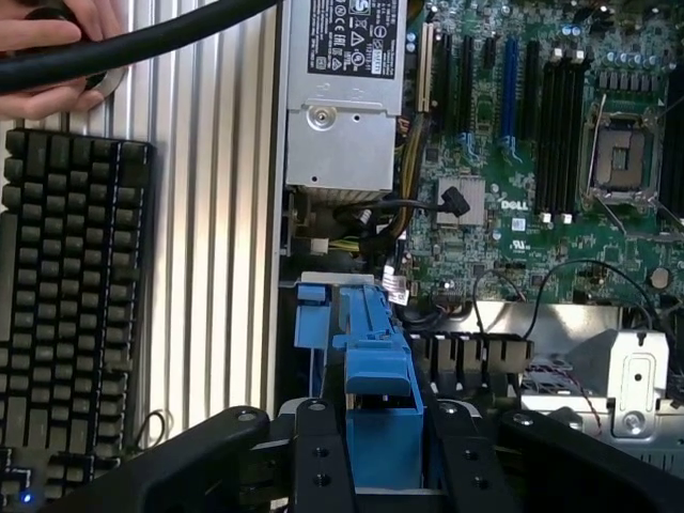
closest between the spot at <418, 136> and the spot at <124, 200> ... The spot at <418, 136>.
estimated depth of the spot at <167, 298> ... 41.3 cm.
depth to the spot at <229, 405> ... 41.9 cm.
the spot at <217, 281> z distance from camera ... 41.3 cm.
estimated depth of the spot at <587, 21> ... 39.2 cm.
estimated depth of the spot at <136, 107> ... 39.8 cm.
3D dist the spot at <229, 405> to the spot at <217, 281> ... 12.5 cm.
